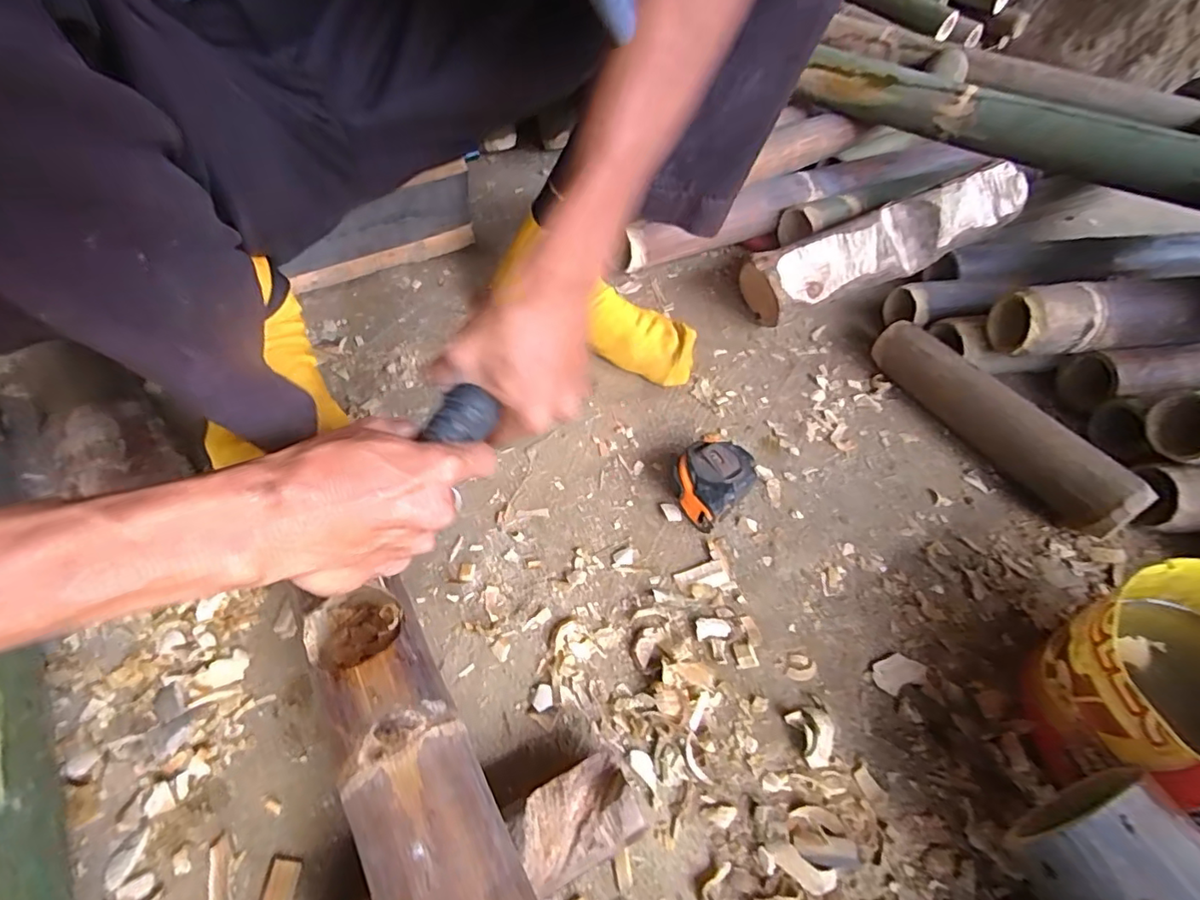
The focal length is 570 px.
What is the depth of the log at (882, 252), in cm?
60.7
